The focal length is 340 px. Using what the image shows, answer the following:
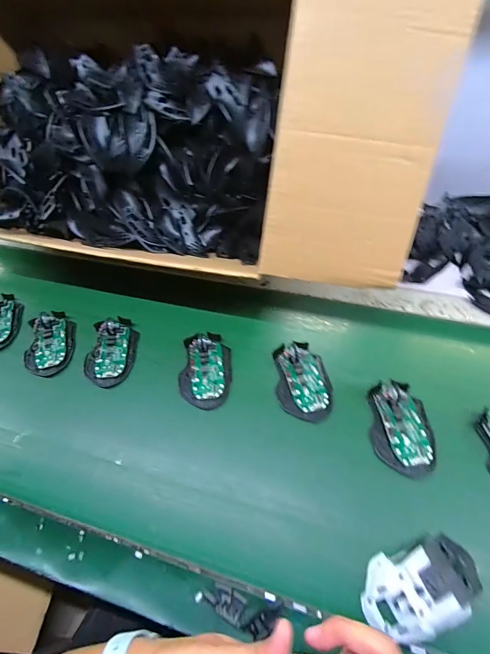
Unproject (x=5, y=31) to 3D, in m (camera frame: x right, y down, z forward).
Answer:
(-0.372, -0.458, 0.526)

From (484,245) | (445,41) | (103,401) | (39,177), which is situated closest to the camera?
(445,41)

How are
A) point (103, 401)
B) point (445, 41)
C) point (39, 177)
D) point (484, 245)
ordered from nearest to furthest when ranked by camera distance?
1. point (445, 41)
2. point (103, 401)
3. point (39, 177)
4. point (484, 245)

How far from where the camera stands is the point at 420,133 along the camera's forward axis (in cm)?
38.5

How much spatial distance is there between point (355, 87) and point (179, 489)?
0.496m

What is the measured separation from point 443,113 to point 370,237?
0.465ft

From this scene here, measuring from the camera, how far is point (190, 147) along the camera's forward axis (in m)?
0.525

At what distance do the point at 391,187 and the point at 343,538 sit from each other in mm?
400

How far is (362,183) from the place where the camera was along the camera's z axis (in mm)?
413

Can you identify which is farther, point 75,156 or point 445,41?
point 75,156

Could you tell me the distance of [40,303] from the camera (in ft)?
1.972

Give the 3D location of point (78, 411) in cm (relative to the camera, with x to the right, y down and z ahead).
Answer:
(-23.2, 11.8, 46.6)

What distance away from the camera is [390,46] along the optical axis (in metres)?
0.365

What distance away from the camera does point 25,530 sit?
38.0 centimetres

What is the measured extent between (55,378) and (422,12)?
0.624 metres

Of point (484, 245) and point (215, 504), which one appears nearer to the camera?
point (215, 504)

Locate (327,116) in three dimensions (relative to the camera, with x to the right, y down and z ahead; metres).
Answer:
(0.092, -0.236, 0.388)

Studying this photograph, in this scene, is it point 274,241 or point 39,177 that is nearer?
point 274,241

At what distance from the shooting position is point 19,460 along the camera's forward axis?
17.23 inches

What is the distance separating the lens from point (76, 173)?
0.483 meters

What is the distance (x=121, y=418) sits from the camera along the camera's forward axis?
0.454 meters

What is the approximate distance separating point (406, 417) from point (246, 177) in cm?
40.2

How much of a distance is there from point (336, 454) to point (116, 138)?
0.517 metres
